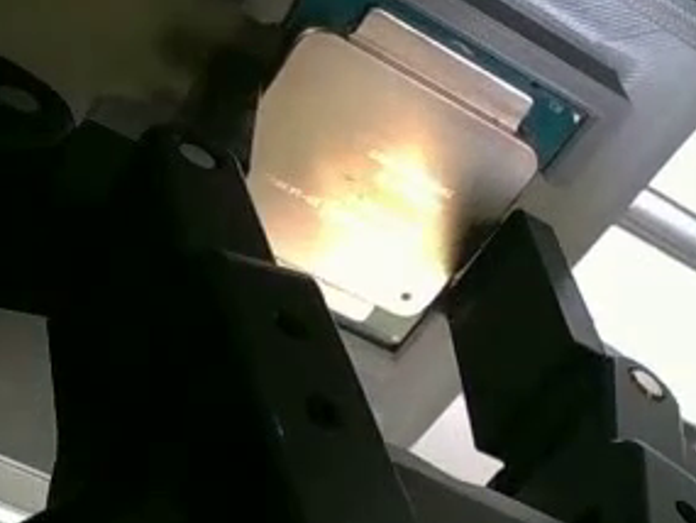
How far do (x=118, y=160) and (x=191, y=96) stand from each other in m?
0.043

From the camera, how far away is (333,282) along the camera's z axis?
154 millimetres

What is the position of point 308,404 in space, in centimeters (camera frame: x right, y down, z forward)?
(-0.3, 1.2, 8.0)

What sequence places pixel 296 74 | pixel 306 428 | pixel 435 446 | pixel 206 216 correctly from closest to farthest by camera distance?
pixel 306 428
pixel 206 216
pixel 296 74
pixel 435 446

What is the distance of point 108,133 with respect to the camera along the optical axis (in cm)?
11.6

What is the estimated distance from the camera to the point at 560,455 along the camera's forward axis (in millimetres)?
113

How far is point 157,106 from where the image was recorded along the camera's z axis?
155 mm

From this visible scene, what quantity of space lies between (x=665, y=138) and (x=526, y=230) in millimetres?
32

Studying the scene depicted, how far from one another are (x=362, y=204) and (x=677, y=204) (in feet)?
0.211

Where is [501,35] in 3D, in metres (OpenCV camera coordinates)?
(0.022, -0.033, 0.138)

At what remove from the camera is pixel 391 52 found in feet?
0.446

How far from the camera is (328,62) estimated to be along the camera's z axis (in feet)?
0.443

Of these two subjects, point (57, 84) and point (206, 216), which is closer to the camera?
point (206, 216)

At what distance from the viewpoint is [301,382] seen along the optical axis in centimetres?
8.0

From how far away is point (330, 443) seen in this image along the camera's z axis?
7.6cm

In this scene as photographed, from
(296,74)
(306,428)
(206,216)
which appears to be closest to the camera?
(306,428)

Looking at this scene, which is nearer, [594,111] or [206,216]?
[206,216]

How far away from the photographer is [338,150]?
141mm

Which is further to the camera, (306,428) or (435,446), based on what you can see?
(435,446)

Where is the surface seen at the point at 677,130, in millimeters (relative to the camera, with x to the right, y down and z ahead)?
(54, -22, 157)

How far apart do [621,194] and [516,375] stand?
1.82 inches

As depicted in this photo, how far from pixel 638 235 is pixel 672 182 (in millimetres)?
12

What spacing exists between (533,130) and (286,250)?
0.042 meters
